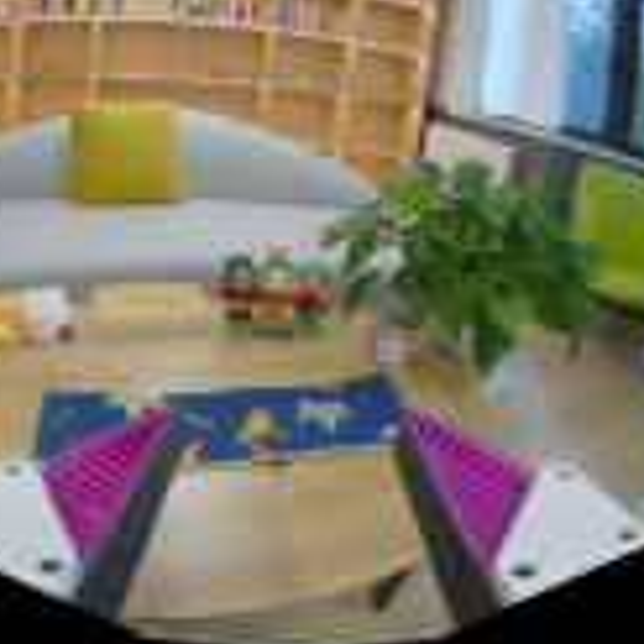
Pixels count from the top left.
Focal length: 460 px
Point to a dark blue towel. <227, 426>
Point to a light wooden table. <23, 400>
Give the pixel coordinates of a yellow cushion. <128, 154>
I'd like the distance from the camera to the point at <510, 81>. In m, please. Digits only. 2.76
